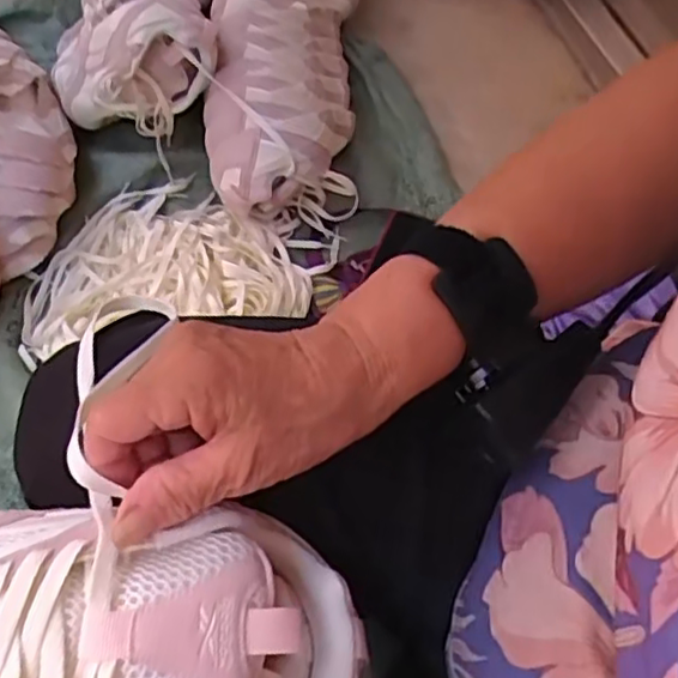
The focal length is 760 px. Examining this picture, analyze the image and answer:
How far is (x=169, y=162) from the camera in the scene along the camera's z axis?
0.938 m

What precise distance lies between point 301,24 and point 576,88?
1.520 feet

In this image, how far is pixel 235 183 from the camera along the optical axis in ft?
2.831

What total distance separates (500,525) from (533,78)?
3.106 feet

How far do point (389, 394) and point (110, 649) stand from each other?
0.135 m

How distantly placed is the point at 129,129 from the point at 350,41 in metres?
0.355

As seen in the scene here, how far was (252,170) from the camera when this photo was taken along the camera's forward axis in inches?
33.48

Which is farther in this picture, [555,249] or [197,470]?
[555,249]

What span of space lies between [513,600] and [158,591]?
0.467ft

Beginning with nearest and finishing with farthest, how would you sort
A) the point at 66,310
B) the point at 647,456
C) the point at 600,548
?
1. the point at 647,456
2. the point at 600,548
3. the point at 66,310

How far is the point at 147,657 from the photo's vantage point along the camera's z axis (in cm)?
26.3

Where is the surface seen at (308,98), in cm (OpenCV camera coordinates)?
(-3.7, -29.2, 90.7)

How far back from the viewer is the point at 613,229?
322 millimetres

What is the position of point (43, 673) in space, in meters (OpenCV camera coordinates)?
(-0.100, 0.114, 0.256)

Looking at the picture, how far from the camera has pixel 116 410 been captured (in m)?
0.270

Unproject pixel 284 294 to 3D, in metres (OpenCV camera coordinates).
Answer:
(-0.062, -0.051, 0.857)

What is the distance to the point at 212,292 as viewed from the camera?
83.1 cm

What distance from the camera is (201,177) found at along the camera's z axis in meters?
0.952

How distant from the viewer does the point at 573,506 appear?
1.035 feet

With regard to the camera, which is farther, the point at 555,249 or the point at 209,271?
the point at 209,271

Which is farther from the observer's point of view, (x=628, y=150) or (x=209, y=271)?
(x=209, y=271)

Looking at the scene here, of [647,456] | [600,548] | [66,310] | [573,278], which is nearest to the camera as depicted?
[647,456]

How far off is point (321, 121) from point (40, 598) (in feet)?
2.420
